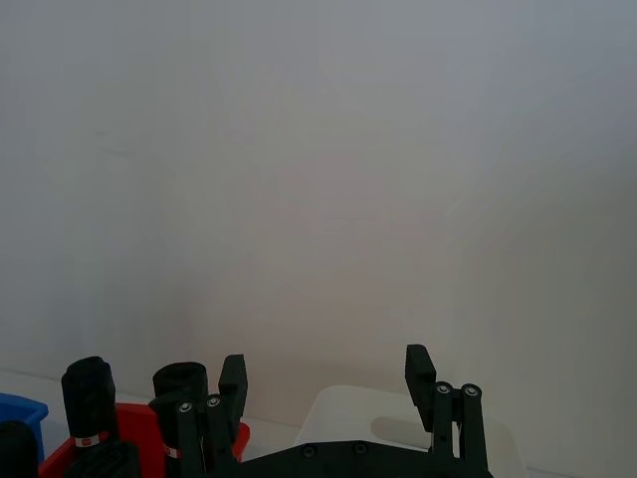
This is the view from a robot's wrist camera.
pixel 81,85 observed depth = 475 mm
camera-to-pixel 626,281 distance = 394 mm
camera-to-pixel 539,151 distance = 383 mm
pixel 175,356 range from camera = 545 mm
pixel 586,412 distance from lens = 437 mm
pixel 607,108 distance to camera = 361 mm
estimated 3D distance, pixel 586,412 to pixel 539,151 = 299 mm
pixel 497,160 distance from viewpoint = 393 mm
